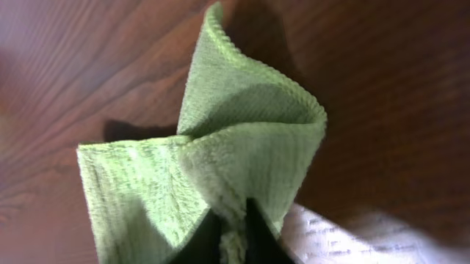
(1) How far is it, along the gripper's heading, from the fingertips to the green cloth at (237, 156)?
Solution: 0.7 centimetres
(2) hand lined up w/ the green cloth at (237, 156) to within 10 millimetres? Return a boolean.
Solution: False
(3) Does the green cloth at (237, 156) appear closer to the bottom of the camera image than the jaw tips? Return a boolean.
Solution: False
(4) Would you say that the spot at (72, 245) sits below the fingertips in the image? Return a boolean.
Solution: True
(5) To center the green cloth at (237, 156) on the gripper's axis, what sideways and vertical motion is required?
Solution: Right 0.2 centimetres; up 2.4 centimetres
